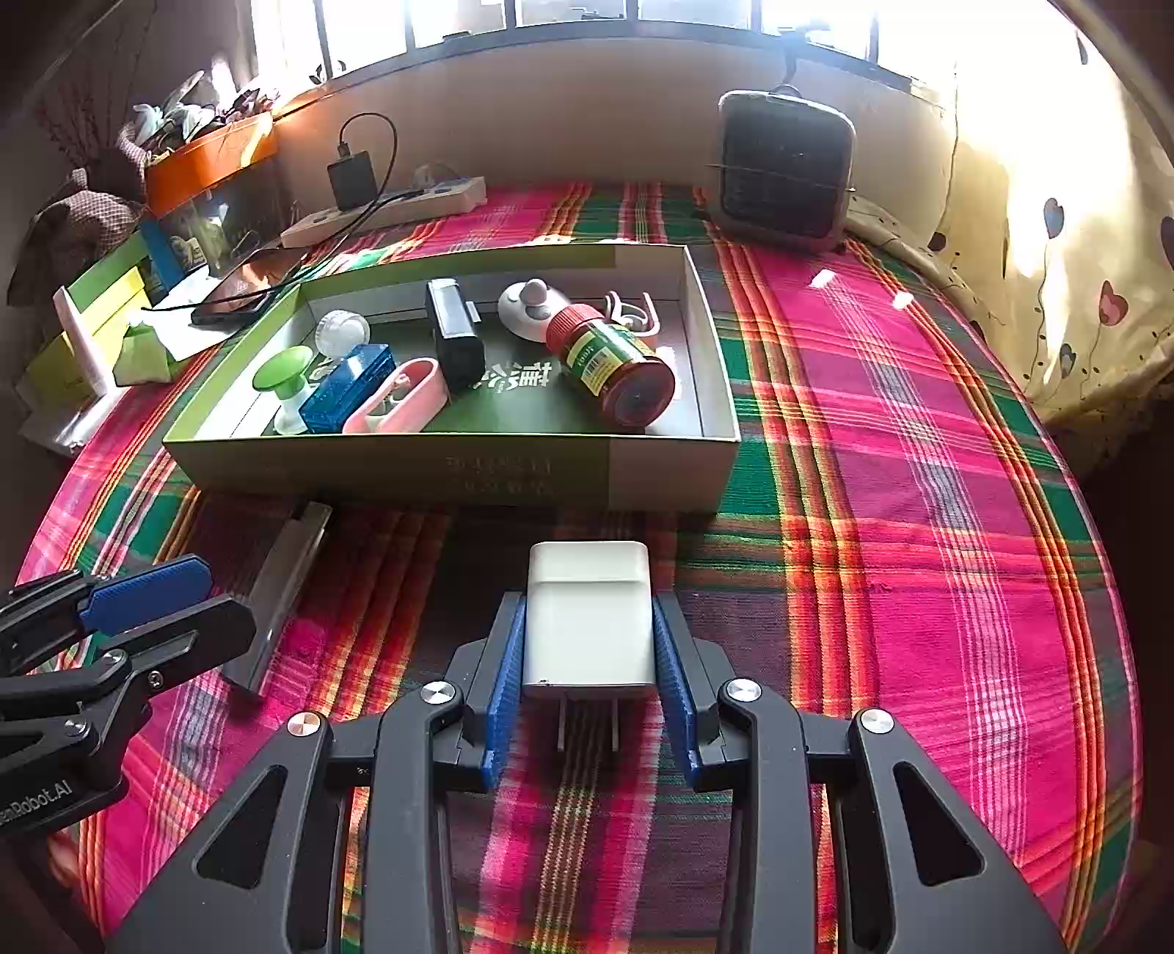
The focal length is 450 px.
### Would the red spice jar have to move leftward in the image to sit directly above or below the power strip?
yes

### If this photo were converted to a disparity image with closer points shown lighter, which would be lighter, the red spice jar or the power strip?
the red spice jar

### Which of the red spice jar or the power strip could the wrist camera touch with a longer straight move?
the power strip

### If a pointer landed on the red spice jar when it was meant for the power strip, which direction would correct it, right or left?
left

